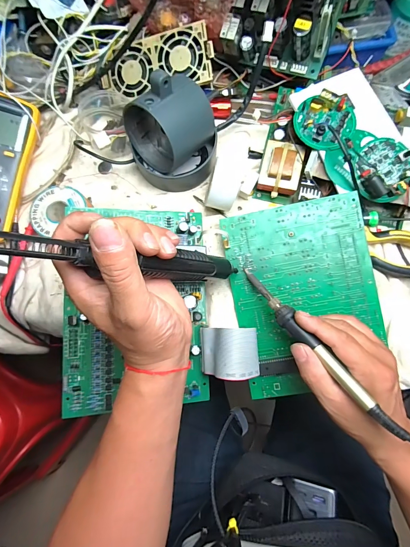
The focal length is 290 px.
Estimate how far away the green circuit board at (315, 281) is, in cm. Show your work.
Edge pixels: (269, 209), (306, 393)
Physical span ≈ 21.7 cm
Span in pixels = √((306 - 269)² + (393 - 209)²) = 188 px
Depth = focal length · physical span / span in pixels = 290 · 21.7 / 188 = 33.5 cm
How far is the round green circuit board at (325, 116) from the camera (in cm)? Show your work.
Edge pixels: (292, 119), (356, 120)
Physical span ≈ 7.5 cm
Span in pixels = √((356 - 292)² + (120 - 119)²) = 64 px
Depth = focal length · physical span / span in pixels = 290 · 7.5 / 64 = 34.0 cm
